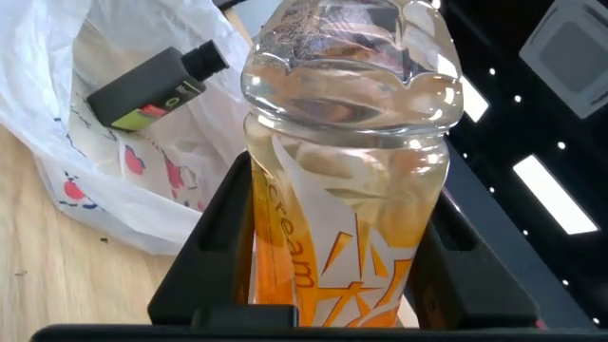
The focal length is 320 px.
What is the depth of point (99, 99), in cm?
26.6
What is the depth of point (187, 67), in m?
0.286
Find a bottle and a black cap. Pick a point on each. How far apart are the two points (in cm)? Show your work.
Bottle: pixel (161, 85), depth ≈ 27.4 cm
Black cap: pixel (203, 61), depth ≈ 29.2 cm
Difference across the image ≈ 4.1 cm
Depth difference = 29.2 - 27.4 = 1.8 cm
Straight-line distance = sqrt(difference across the image^2 + depth difference^2) = sqrt(4.1^2 + 1.8^2) = 4.5 cm
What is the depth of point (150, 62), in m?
0.269
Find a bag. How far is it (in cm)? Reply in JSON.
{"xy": [108, 38], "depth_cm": 31.5}
